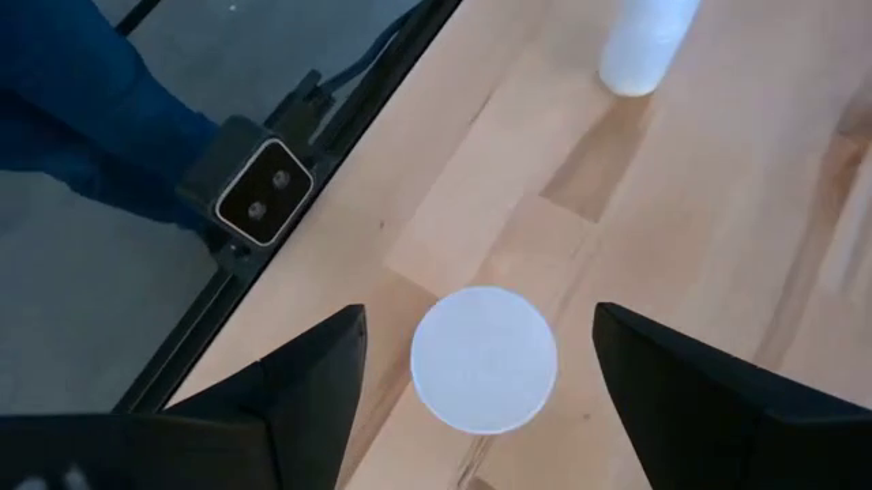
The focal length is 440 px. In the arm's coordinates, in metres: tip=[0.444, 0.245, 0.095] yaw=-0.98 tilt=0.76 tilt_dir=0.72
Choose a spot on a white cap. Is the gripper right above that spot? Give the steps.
White cap: at (483, 345)
Where the gripper would land: (490, 342)
Error right in the image ≈ -0.003 m
Error up in the image ≈ -0.001 m
Image right, in the arm's axes = (cos(yaw), sin(yaw)) = (cos(-0.98), sin(-0.98)) = (0.557, -0.830)
Image up, in the arm's axes = (-sin(yaw), cos(yaw)) = (0.830, 0.557)
Move = error right × image right + error up × image up = -0.003 × (0.557, -0.830) + (-0.001) × (0.830, 0.557) = (-0.003, 0.002) m
Target = tip + move = (0.444, 0.245) + (-0.003, 0.002) = (0.441, 0.247) m
Distance to move = √((-0.003)² + 0.002²) = 0.004 m
Lined up (within 0.02 m)? 0.004 < 0.02, so yes
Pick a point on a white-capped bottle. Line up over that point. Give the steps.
White-capped bottle: at (651, 25)
Where the gripper would land: (490, 342)
Error right in the image ≈ 0.074 m
Error up in the image ≈ 0.139 m
Image right, in the arm's axes = (cos(yaw), sin(yaw)) = (cos(-0.98), sin(-0.98)) = (0.557, -0.830)
Image up, in the arm's axes = (-sin(yaw), cos(yaw)) = (0.830, 0.557)
Move = error right × image right + error up × image up = 0.074 × (0.557, -0.830) + 0.139 × (0.830, 0.557) = (0.157, 0.016) m
Target = tip + move = (0.444, 0.245) + (0.157, 0.016) = (0.601, 0.261) m
Distance to move = √(0.157² + 0.016²) = 0.158 m
Lined up before moving (within 0.02 m)? 0.158 ≥ 0.02, so no
